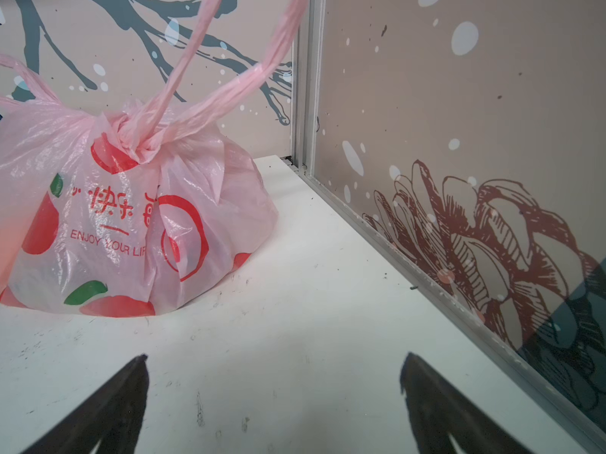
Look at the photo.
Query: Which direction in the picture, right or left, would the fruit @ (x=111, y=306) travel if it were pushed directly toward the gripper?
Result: right
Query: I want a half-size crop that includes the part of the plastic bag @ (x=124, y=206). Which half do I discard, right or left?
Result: right
